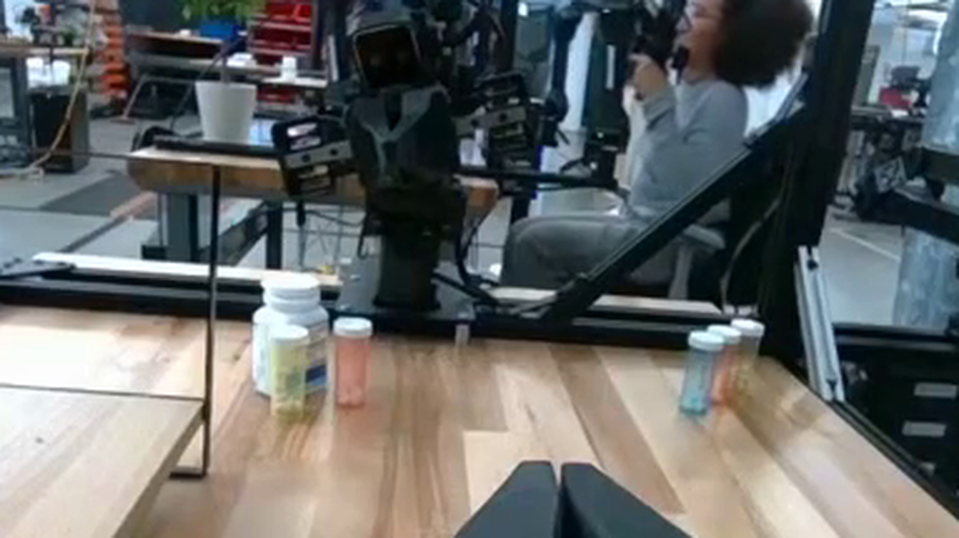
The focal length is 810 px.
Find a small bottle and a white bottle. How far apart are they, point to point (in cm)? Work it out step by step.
Small bottle: pixel (354, 329), depth ≈ 60.2 cm
White bottle: pixel (294, 306), depth ≈ 59.6 cm
Gap across the image ≈ 4.6 cm
Depth gap = 60.2 - 59.6 = 0.6 cm
Distance = sqrt(gap across the image^2 + depth gap^2) = sqrt(4.6^2 + 0.6^2) = 4.6 cm
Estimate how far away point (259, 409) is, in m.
0.586
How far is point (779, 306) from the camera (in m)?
0.783
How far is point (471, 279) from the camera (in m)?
0.795
